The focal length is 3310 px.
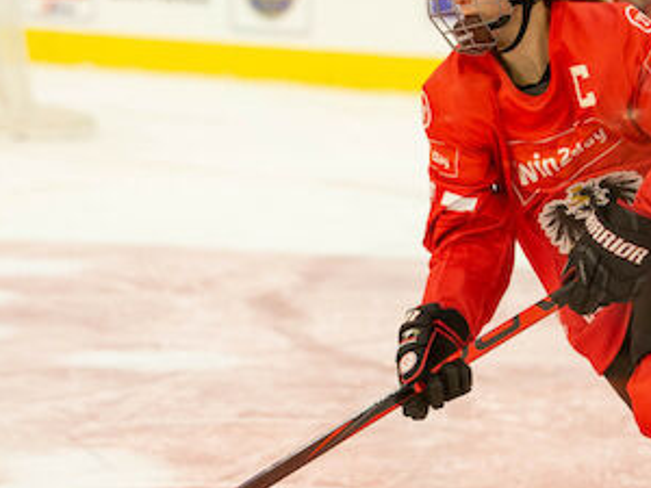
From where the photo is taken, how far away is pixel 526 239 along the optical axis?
507 centimetres

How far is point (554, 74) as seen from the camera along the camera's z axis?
177 inches

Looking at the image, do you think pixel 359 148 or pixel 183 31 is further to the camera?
pixel 183 31

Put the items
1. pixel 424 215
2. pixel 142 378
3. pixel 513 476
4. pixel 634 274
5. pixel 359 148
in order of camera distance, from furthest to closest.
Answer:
pixel 359 148 → pixel 424 215 → pixel 142 378 → pixel 513 476 → pixel 634 274

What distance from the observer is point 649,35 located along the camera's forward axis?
4505mm

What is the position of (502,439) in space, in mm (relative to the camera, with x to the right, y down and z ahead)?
(367, 405, 6854)

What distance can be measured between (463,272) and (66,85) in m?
14.0

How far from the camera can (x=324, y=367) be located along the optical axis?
7.93m

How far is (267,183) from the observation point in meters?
13.1

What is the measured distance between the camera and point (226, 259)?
10343 mm

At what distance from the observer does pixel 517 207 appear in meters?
4.93

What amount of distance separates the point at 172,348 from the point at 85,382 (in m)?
0.65

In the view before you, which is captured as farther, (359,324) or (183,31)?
(183,31)

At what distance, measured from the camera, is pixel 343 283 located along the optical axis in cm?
978

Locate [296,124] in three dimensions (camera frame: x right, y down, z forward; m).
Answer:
(-0.14, -0.58, 16.17)

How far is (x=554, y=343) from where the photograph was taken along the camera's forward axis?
8555 mm

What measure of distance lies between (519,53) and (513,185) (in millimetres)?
301

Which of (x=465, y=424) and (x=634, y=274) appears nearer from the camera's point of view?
(x=634, y=274)

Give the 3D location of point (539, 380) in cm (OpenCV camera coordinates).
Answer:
(51, 32, 783)

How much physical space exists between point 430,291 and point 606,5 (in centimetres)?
48

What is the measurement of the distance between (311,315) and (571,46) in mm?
4505

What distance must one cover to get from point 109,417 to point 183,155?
24.5ft

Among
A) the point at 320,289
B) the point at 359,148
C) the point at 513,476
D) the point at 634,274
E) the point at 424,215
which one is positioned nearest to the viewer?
the point at 634,274
